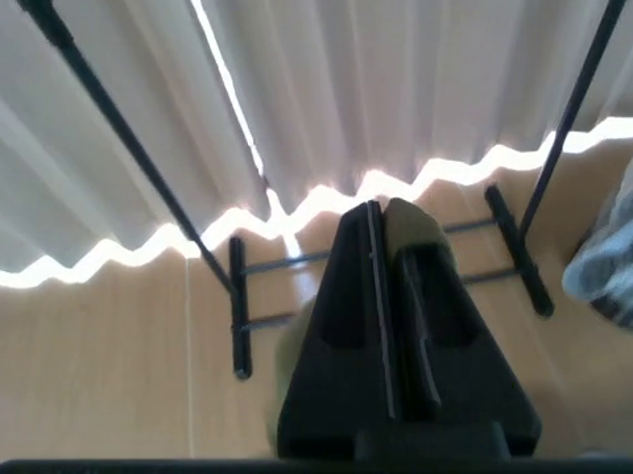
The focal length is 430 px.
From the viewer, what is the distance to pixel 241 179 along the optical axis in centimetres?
113.5

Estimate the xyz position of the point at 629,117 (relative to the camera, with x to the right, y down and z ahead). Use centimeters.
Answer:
(92.8, -35.5, 120.7)

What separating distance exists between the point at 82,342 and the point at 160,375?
25.5 centimetres

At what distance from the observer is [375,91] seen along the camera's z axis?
37.99 inches

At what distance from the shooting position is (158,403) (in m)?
1.06

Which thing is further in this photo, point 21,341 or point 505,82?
point 21,341

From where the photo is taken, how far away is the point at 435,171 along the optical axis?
123.7 cm

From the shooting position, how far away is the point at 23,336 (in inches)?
48.29

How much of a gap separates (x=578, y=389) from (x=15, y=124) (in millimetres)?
1305

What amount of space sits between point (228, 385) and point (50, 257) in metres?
0.65

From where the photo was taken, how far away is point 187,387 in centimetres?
107.3

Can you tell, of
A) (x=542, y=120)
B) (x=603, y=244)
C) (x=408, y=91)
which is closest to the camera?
(x=603, y=244)

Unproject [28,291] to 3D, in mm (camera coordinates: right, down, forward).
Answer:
(-829, 158, 1301)

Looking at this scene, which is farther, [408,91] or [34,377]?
[34,377]

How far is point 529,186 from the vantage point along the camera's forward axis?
120.3 cm

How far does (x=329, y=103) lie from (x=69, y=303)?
3.012ft

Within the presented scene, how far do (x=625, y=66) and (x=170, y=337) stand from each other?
1363mm

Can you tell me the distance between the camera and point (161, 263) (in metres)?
1.28

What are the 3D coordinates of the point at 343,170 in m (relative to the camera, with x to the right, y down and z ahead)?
(0.071, -0.179, 1.152)

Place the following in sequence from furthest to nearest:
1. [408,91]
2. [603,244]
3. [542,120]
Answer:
1. [542,120]
2. [408,91]
3. [603,244]

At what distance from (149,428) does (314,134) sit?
0.80 meters

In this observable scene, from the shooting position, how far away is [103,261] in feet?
4.33

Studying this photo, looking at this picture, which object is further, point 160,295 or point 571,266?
point 160,295
